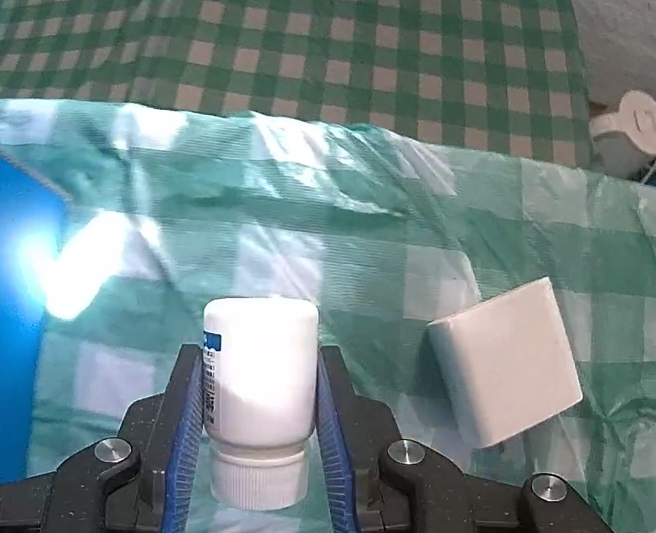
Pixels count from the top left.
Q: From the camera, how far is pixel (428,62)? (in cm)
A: 58.3
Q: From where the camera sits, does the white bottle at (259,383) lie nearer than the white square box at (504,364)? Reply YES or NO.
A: YES
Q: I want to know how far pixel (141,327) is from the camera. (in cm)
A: 18.6
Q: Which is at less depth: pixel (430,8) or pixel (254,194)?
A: pixel (254,194)
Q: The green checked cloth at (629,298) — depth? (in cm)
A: 19.1
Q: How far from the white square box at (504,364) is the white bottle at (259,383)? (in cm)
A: 9.9
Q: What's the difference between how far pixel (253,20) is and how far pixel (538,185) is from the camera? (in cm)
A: 37.9
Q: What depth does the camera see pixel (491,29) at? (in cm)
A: 58.5
